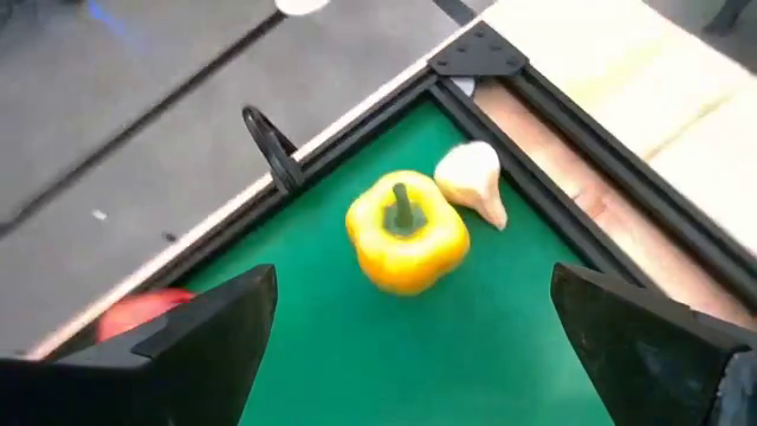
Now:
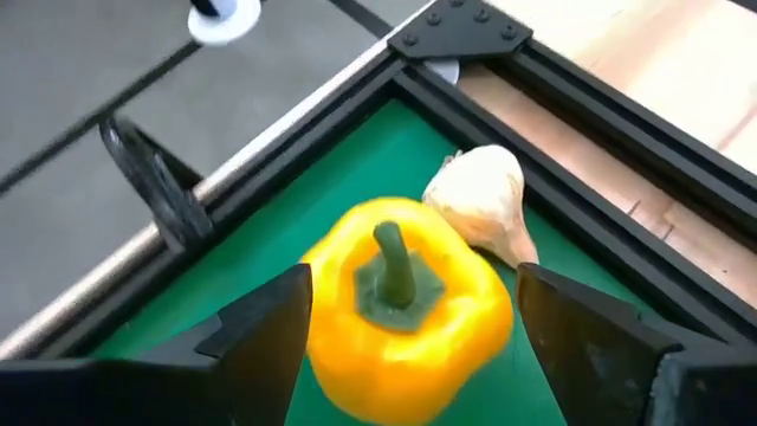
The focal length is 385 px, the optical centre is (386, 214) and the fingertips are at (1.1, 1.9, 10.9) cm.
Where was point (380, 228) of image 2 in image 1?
[396, 186]
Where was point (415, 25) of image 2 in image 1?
[448, 50]
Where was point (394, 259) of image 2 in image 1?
[401, 203]
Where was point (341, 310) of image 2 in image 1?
[374, 225]
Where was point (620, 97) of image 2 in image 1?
[581, 113]
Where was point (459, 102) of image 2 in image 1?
[470, 109]
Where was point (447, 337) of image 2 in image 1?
[426, 245]
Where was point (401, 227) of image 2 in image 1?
[407, 187]
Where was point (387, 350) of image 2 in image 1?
[394, 246]
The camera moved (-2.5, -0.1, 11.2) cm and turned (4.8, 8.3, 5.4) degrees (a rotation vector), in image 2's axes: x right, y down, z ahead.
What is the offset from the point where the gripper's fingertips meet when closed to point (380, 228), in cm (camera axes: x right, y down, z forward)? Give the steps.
In image 1: (396, 186)
Lens distortion: small
Without the rotation = (396, 186) rotated by (-4.8, -8.3, -5.4) degrees = (339, 220)
Parallax in x = 339 - 380 = -41 px
Pixels from centre = 339 - 386 = -47 px
Depth = (focal length · move right - pixels from centre · move ahead) / parallax = (385 · (-2.5) - (-47) · 11.2) / (-41) = (-962.5 - (-526.4)) / (-41) = -436.1 / (-41) = 10.6 cm
Right of the camera = (x - centre x) · depth / focal length = (380 - 386) · 10.6 / 385 = -0.2 cm
Down from the camera = (y - centre y) · depth / focal length = (228 - 214) · 10.6 / 385 = 0.4 cm
Offset = (right, down, depth) - fingertips = (-0.2, 0.4, 10.6) - (1.1, 1.9, 10.9) = (-1.3, -1.5, -0.3) cm
Between the fingers? maybe
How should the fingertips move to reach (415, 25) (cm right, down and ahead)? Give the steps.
In image 1: (448, 50)
Lens distortion: small
Without the rotation = (448, 50) rotated by (-4.8, -8.3, -5.4) degrees = (377, 86)
Parallax in y = 86 - 25 = 61 px
Pixels from centre = 86 - 214 = -128 px
Depth = (focal length · move down - pixels from centre · move ahead) / parallax = (385 · (-0.1) - (-128) · 11.2) / 61 = (-38.5 - (-1433.6)) / 61 = 1395.1 / 61 = 22.9 cm
Right of the camera = (x - centre x) · depth / focal length = (415 - 386) · 22.9 / 385 = 1.7 cm
Down from the camera = (y - centre y) · depth / focal length = (25 - 214) · 22.9 / 385 = -11.2 cm
Offset = (right, down, depth) - fingertips = (1.7, -11.2, 22.9) - (1.1, 1.9, 10.9) = (0.6, -13.1, 12.0) cm
Between the fingers? no
